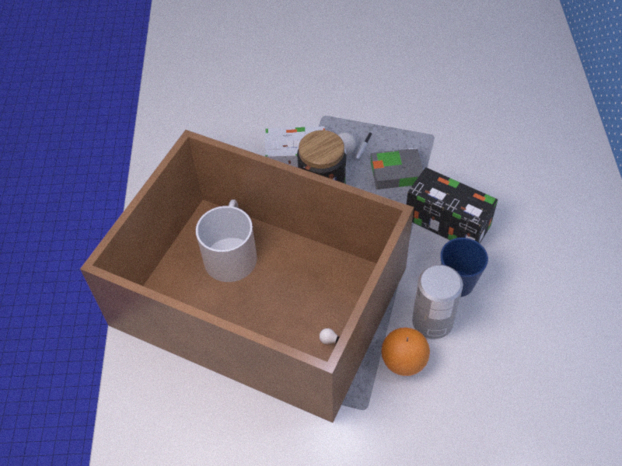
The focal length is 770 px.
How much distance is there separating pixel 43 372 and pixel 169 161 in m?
1.200

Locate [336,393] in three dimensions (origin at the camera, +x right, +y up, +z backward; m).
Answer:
(0.036, -0.226, -1.091)

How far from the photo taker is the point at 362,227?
4.092 ft

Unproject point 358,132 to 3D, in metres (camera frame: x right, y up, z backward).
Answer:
(0.090, 0.194, -1.490)

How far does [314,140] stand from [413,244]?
0.806 ft

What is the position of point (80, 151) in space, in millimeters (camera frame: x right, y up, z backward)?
(-795, 283, -2672)

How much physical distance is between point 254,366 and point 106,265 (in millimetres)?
272

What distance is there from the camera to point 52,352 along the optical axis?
2220 millimetres

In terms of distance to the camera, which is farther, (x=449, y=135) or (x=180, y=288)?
(x=449, y=135)

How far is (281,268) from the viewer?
4.299 ft

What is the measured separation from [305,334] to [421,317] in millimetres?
186

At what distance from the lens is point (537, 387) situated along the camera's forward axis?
3.855 ft

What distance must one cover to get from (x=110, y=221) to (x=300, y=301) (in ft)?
4.525

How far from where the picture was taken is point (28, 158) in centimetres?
266.0

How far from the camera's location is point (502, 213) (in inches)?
53.82

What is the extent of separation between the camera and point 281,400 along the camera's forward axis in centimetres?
117.3

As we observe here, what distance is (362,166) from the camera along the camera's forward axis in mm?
1439

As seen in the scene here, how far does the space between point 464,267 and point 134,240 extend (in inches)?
21.24

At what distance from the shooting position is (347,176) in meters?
1.426

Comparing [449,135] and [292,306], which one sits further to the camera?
[449,135]
